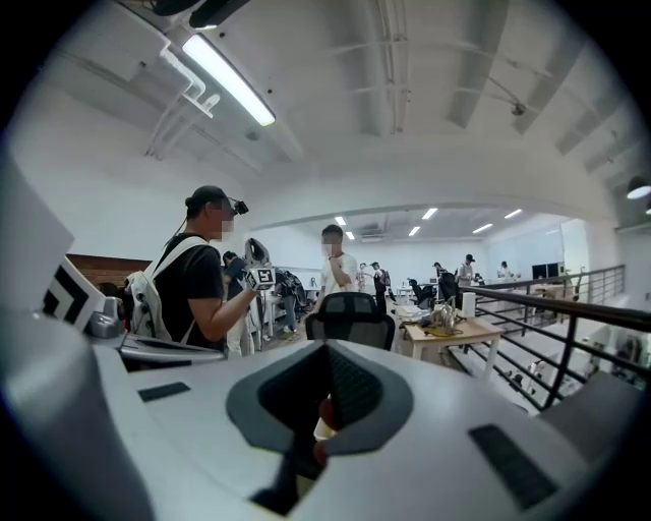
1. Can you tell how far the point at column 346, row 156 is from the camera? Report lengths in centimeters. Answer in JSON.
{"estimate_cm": 222.9}
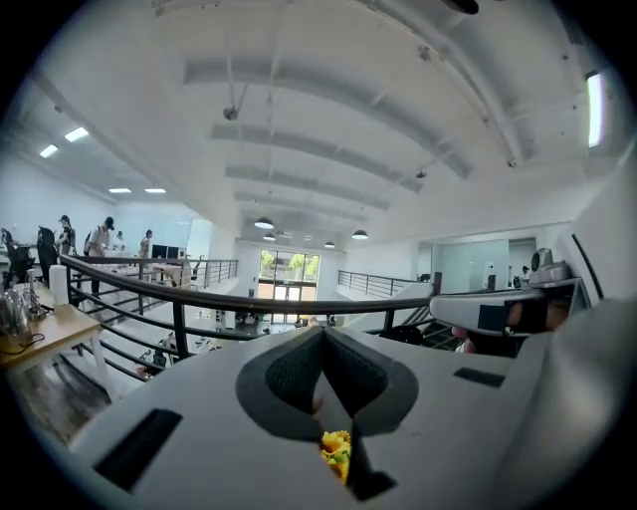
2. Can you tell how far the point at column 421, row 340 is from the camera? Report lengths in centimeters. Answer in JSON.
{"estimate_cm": 76.8}
